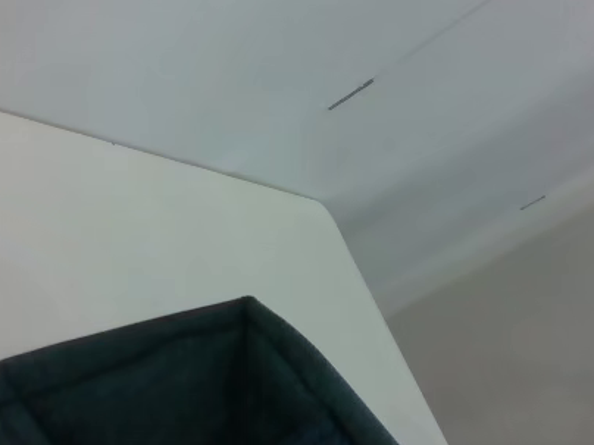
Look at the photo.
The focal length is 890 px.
Depth of the point at x=271, y=284 from the viewer (inches)?
around 28 inches
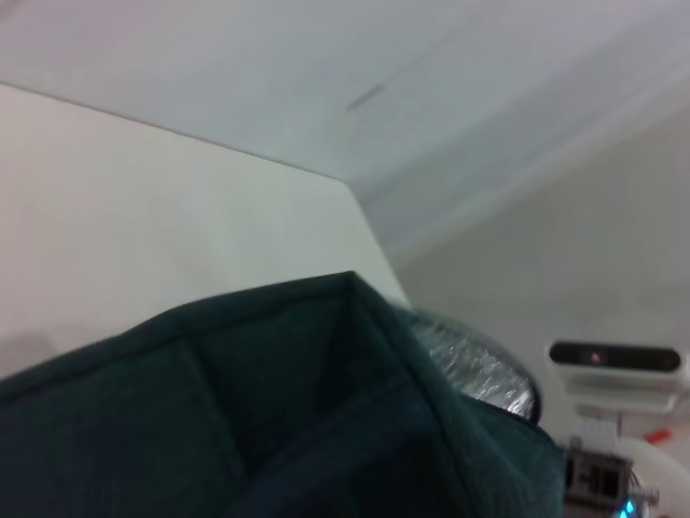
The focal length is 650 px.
Depth of the point at x=495, y=65 from the viewer (inches)?
around 29 inches
